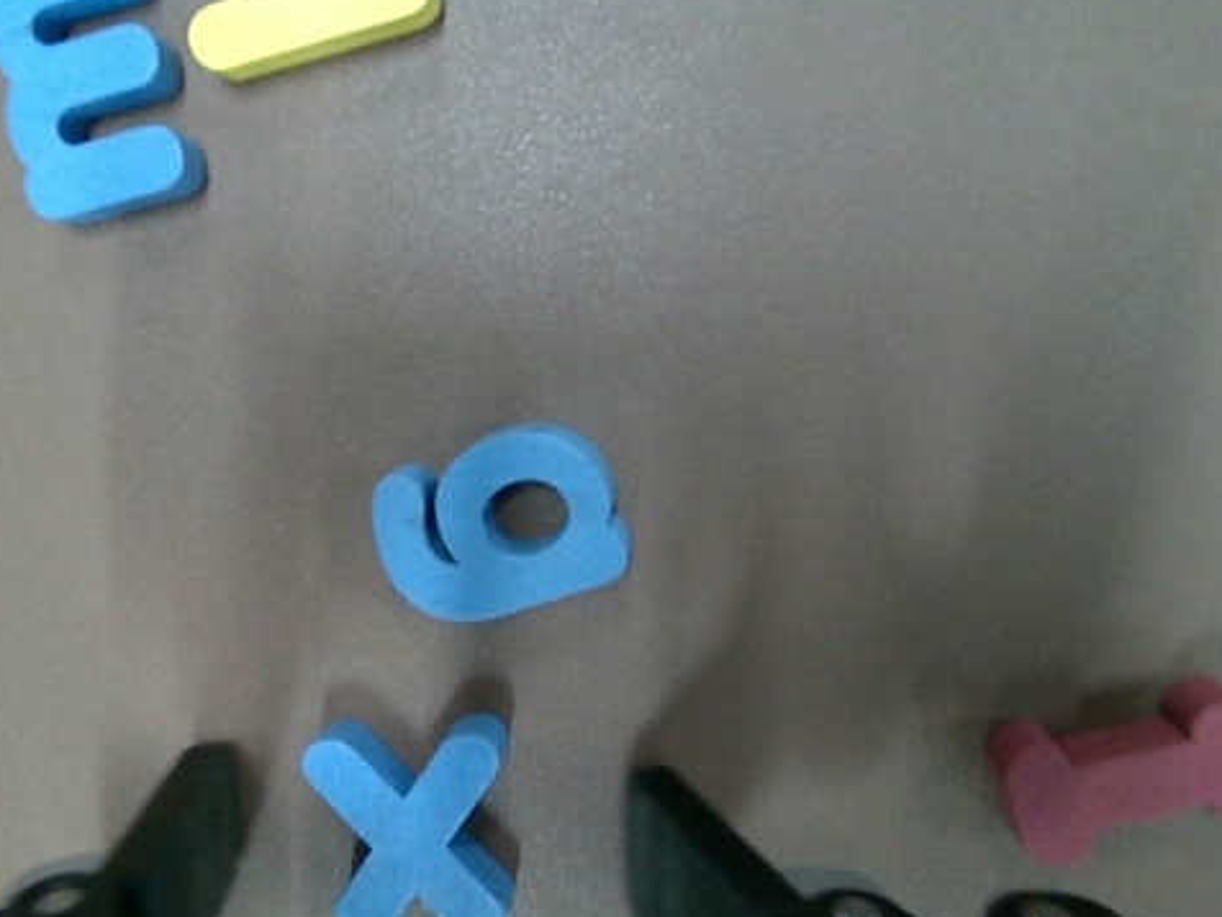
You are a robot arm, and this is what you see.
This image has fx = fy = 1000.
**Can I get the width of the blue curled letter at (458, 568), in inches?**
Approx. 0.9 in

